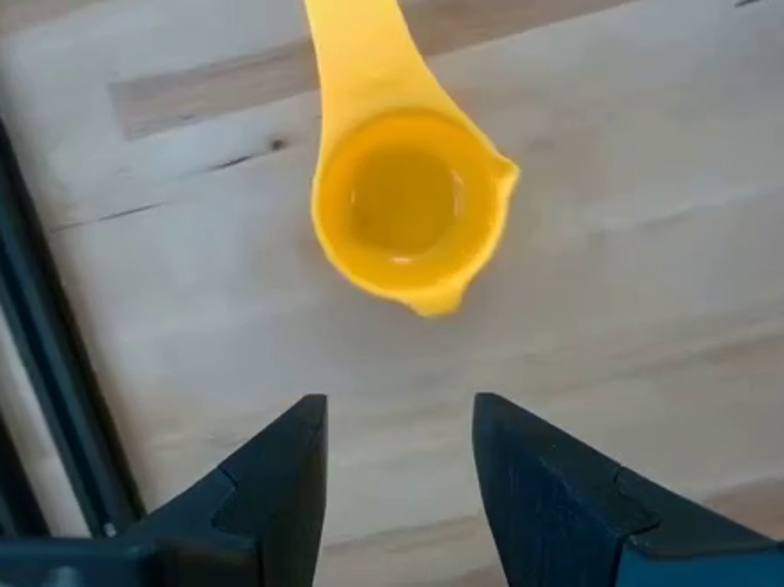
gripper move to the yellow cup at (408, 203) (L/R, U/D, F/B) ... right: 1 cm; up: 2 cm; forward: 16 cm
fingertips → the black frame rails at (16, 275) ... 21 cm
